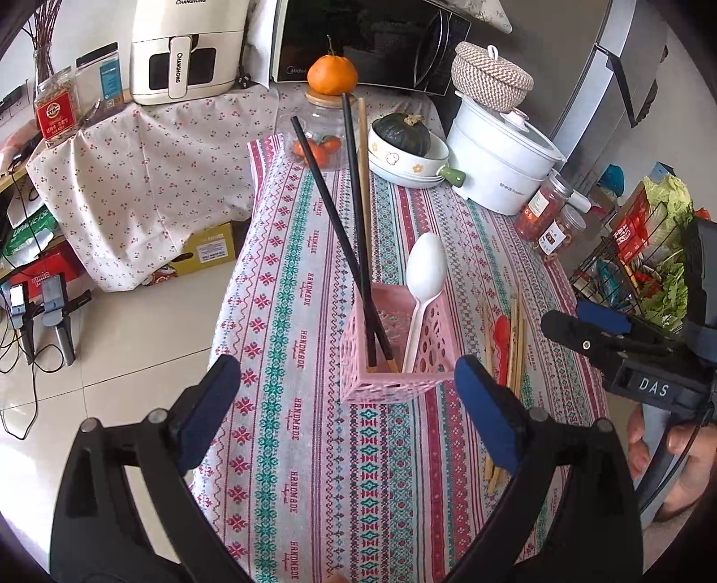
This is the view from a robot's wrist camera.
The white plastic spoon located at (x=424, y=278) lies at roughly 19.8 cm from the camera.
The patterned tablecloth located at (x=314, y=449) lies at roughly 21.1 cm from the camera.
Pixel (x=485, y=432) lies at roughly 7.6 cm from the camera.
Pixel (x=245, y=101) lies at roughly 43.0 cm from the camera.
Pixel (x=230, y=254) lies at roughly 64.5 cm from the camera.
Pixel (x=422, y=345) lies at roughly 23.1 cm from the camera.
